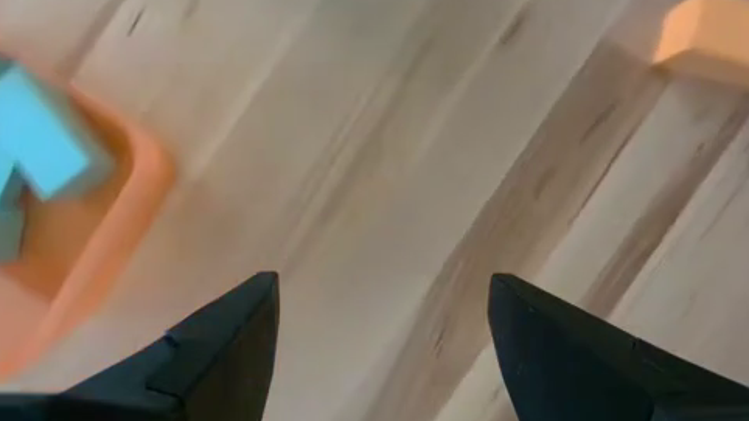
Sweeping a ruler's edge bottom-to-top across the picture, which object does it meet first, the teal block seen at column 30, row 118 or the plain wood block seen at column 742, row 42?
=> the teal block
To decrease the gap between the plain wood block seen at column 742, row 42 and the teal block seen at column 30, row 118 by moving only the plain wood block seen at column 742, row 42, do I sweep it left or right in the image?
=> left
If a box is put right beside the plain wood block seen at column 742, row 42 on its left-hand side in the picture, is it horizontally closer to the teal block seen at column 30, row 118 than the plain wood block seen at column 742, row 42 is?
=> yes
